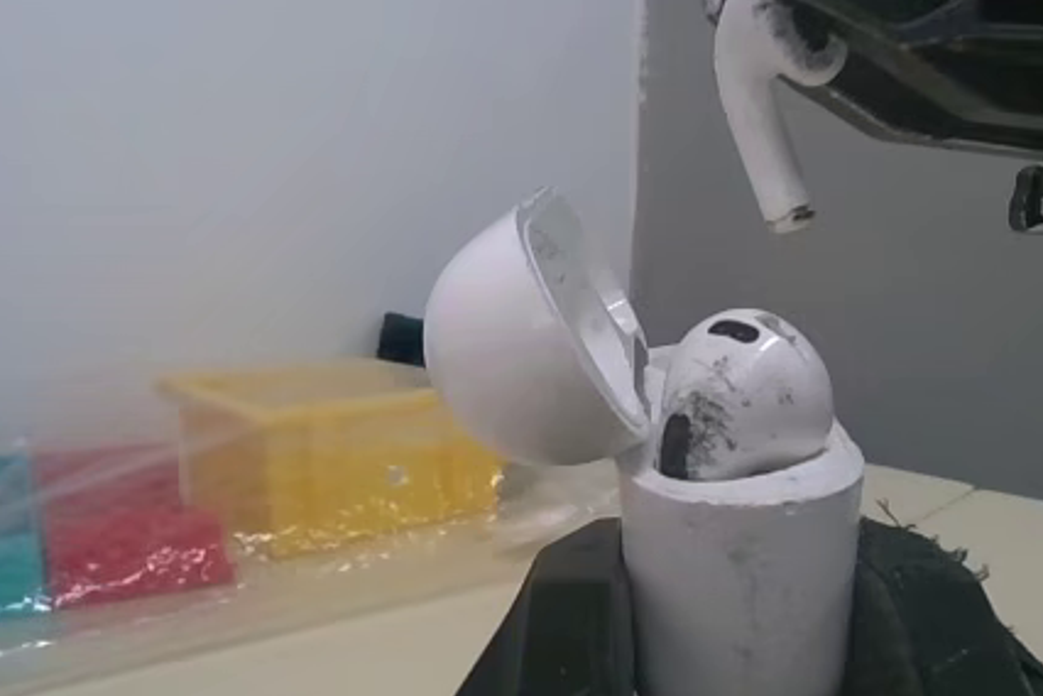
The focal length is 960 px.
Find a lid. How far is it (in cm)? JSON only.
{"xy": [537, 354], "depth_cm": 7.1}
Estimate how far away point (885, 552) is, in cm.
8.2
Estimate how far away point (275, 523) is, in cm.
46.3
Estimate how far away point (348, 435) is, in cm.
49.5
